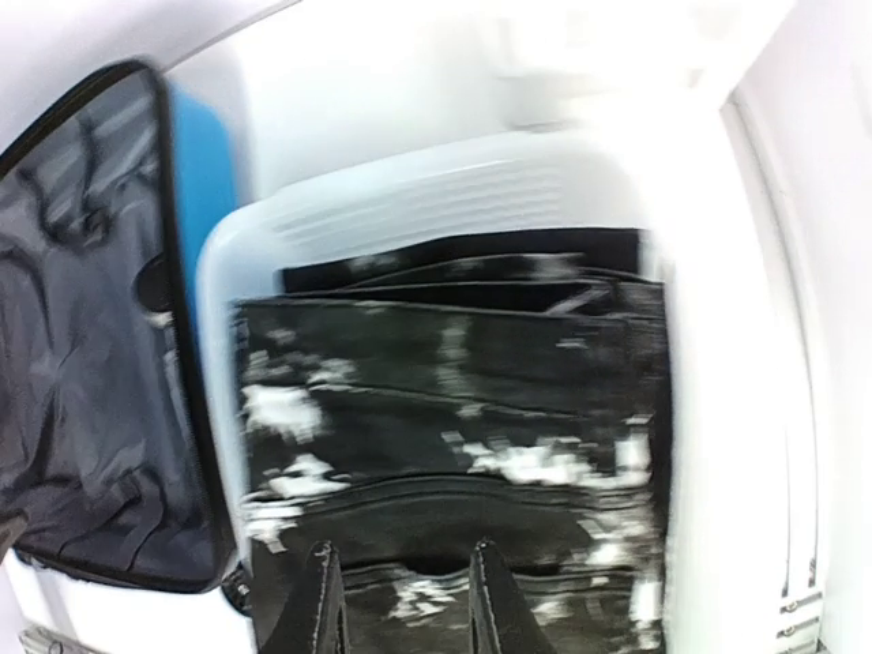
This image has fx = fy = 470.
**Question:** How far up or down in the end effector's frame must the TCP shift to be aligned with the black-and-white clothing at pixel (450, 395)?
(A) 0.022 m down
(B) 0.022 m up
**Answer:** (A)

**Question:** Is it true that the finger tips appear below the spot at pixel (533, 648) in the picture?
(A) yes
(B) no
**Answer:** (B)

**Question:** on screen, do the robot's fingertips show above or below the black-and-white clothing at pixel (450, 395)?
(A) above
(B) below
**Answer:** (B)

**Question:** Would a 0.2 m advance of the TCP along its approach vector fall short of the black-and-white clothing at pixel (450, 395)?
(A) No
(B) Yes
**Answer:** (A)

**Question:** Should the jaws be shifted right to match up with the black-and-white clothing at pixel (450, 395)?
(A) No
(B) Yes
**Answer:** (B)

